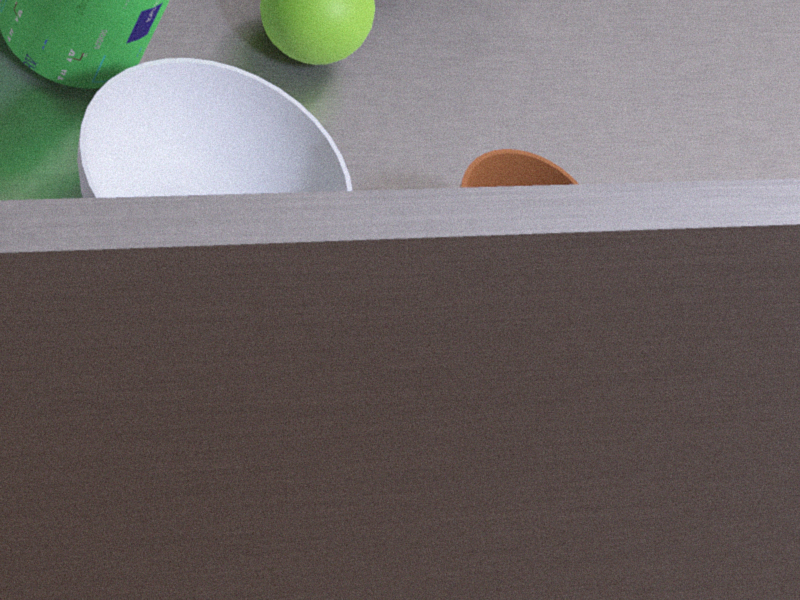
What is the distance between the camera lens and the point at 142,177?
1.803 meters

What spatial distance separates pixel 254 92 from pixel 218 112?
0.025m

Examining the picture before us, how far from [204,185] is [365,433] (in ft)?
2.271

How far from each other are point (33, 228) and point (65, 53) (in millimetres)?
833

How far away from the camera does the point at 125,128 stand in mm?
1793

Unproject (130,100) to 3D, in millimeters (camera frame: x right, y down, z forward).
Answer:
(-152, -113, 1787)

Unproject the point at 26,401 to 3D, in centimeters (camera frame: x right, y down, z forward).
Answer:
(-12.4, 3.4, 105.0)

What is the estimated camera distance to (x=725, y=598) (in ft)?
4.501

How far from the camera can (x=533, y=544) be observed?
1265mm

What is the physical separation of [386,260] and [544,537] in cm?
25.0

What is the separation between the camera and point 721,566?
134.2 centimetres

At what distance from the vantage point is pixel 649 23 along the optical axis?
6.739 feet

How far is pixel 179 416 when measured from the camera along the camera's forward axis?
1090 mm

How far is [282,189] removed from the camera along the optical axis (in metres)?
1.816

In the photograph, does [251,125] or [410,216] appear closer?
[410,216]

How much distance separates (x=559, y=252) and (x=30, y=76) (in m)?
0.801

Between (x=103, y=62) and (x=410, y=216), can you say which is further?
(x=103, y=62)

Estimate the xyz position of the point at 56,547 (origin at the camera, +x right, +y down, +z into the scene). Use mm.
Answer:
(-124, 89, 1142)

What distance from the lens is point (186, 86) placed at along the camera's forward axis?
1.805 metres

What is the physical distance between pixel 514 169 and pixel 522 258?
0.759 metres
